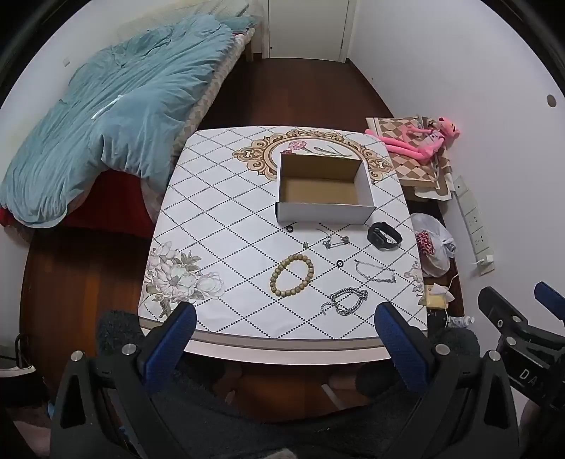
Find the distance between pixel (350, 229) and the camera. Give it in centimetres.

42 cm

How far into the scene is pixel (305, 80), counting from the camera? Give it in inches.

59 in

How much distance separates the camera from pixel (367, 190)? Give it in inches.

16 in

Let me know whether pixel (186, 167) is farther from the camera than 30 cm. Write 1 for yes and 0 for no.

1

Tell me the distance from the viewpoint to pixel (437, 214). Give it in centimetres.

90 cm

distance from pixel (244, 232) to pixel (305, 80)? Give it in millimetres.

1778 mm

